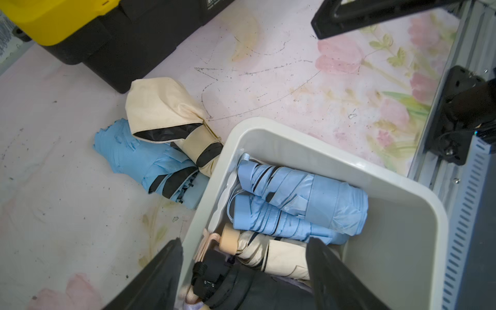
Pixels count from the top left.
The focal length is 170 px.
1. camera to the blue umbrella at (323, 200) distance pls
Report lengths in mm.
Around 195 mm.
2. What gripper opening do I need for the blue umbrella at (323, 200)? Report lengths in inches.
Around 2.2 in.
